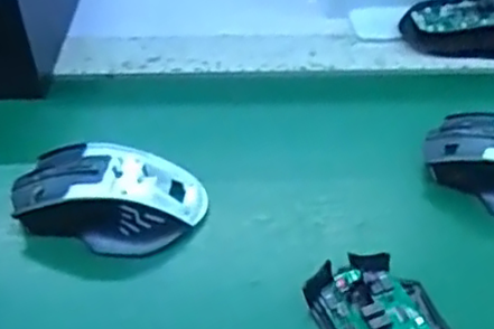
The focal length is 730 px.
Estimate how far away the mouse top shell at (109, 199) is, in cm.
45.8
